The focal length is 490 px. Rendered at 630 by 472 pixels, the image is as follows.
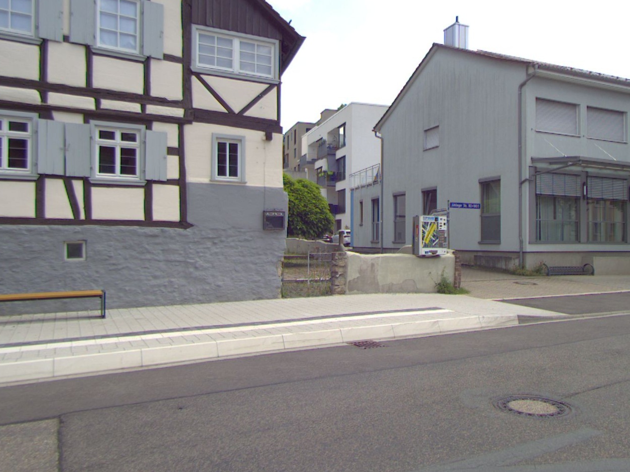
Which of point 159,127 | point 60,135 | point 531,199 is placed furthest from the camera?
point 531,199

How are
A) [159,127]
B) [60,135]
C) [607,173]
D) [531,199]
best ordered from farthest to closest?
[607,173]
[531,199]
[159,127]
[60,135]

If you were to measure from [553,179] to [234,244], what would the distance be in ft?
48.6

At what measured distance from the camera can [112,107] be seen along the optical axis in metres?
10.0

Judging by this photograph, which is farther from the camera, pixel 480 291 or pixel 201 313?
pixel 480 291

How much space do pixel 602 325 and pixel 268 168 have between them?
7.49 meters

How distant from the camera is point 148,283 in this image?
1039cm

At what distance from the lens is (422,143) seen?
26.0 meters

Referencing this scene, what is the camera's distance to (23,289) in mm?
9368

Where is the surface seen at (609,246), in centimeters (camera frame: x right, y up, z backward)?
(1311, -45, -2148)

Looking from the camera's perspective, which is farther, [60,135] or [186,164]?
[186,164]

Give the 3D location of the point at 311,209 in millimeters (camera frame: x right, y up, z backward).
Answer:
(-107, 1093, -21637)

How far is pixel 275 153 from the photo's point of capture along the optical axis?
11562 mm

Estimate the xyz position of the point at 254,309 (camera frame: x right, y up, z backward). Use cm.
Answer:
(-115, -136, -954)

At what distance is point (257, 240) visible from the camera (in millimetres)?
11400

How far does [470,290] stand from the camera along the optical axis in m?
13.5

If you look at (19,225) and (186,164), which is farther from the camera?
(186,164)

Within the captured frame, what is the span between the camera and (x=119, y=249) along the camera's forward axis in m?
10.1

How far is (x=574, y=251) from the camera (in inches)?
808

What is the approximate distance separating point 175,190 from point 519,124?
48.0 feet

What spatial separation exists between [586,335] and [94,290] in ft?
28.0

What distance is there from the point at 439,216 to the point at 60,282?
30.4 ft

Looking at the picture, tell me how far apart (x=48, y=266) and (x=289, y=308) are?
459cm
